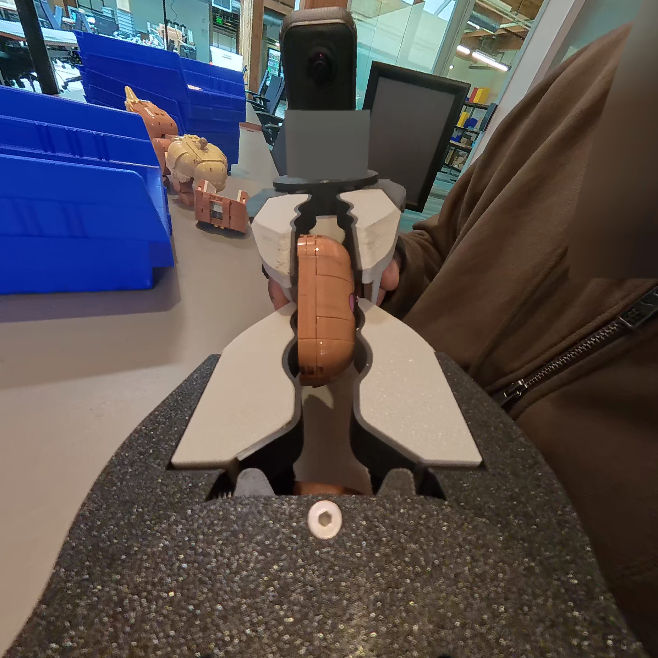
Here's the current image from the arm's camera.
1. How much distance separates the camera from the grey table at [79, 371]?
Approximately 18.3 cm.
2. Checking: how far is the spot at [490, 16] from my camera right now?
That's 366.5 cm.
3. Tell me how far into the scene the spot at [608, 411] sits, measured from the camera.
The spot at [608, 411] sits about 15.3 cm away.
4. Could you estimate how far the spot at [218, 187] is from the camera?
The spot at [218, 187] sits about 39.7 cm away.
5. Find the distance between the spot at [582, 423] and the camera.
Around 16.1 cm.
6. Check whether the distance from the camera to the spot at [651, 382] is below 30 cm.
yes
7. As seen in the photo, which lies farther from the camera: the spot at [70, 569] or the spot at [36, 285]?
The spot at [36, 285] is the more distant one.
